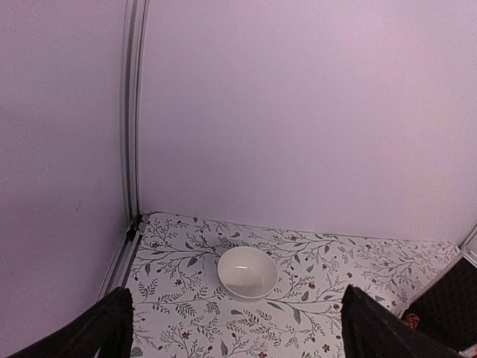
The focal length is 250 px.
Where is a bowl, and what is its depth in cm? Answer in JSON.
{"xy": [247, 271], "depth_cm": 48.7}
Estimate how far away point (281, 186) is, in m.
0.579
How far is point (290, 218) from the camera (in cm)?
63.3
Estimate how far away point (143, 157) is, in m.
0.539
